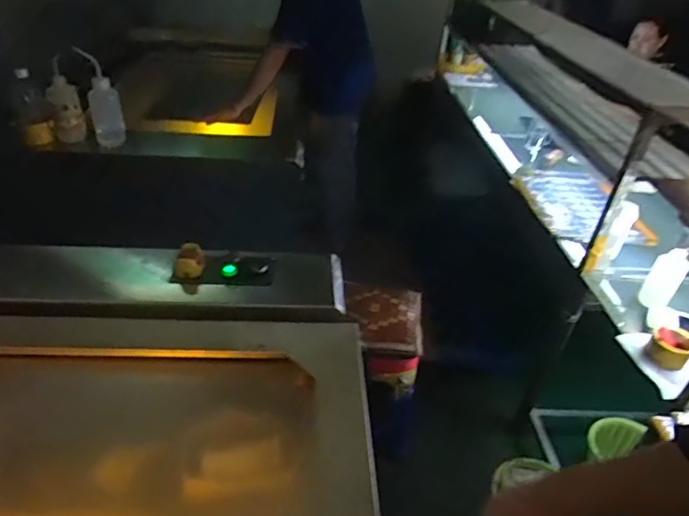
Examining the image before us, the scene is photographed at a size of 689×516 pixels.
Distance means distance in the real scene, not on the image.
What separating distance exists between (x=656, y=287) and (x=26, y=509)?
62.54 inches

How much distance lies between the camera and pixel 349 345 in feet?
2.783

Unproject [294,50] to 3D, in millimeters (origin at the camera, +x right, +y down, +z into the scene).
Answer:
(-218, -899, 2235)

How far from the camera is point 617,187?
1.530 m

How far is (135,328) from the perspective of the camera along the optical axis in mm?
842

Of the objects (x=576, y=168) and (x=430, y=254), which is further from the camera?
(x=576, y=168)

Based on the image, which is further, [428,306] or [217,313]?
[428,306]

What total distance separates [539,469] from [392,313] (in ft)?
2.122

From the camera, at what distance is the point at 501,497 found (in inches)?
23.29

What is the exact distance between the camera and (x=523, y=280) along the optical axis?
1764mm

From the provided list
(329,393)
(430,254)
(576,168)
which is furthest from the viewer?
(576,168)

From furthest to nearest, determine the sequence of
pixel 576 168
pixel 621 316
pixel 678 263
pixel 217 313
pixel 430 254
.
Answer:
pixel 576 168, pixel 430 254, pixel 621 316, pixel 678 263, pixel 217 313

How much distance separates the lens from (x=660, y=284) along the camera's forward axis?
1.471 m

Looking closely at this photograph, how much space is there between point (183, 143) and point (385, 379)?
96.8 cm

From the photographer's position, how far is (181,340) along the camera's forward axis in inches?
32.66

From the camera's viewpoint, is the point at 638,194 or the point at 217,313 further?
the point at 638,194

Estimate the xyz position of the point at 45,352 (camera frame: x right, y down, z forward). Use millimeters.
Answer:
(-480, 152, 812)

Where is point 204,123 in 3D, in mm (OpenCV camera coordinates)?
(-547, -522, 1991)

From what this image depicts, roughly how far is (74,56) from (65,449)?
92.7 centimetres

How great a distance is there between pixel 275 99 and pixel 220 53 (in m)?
0.588

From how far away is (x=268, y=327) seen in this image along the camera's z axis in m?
0.861

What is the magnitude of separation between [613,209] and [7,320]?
1594 mm

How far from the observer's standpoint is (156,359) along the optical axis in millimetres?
824
